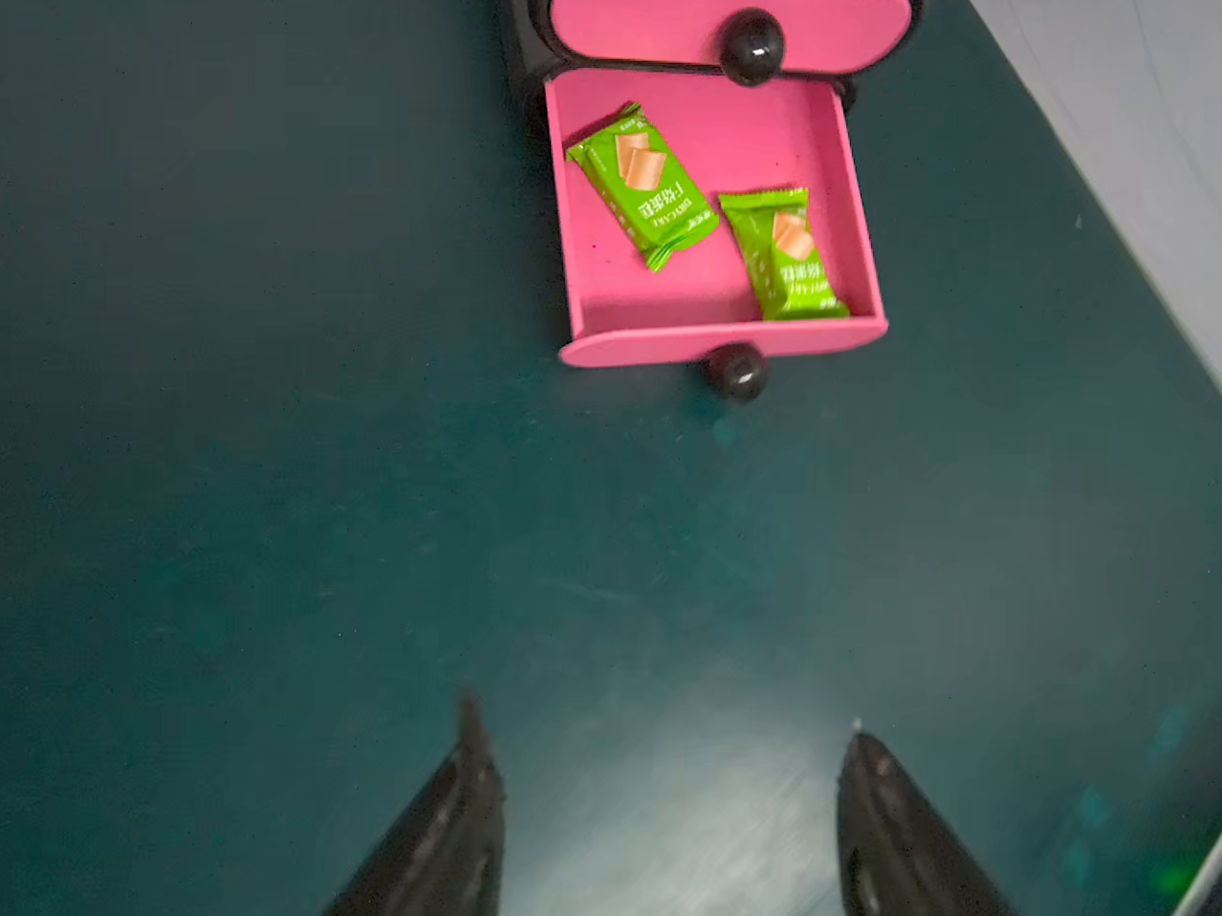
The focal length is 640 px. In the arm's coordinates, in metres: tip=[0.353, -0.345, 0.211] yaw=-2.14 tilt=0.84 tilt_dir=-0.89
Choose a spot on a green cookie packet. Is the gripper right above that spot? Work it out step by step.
Green cookie packet: pixel (648, 191)
Going straight down, the gripper lands at: (519, 679)
Offset right in the picture ~ 0.045 m
Offset up in the picture ~ 0.217 m
Picture right, in the arm's axes = (cos(yaw), sin(yaw)) = (cos(-2.14), sin(-2.14)) = (-0.539, -0.842)
Picture up, in the arm's axes = (-sin(yaw), cos(yaw)) = (0.842, -0.539)
Move = offset right * picture right + offset up * picture up = 0.045 * (-0.539, -0.842) + 0.217 * (0.842, -0.539) = (0.158, -0.155) m
Goal = tip + move = (0.353, -0.345) + (0.158, -0.155) = (0.511, -0.500) m
Distance to move = sqrt(0.158**2 + (-0.155)**2) = 0.221 m
Lined up (within 0.02 m)? 0.221 >= 0.02, so no
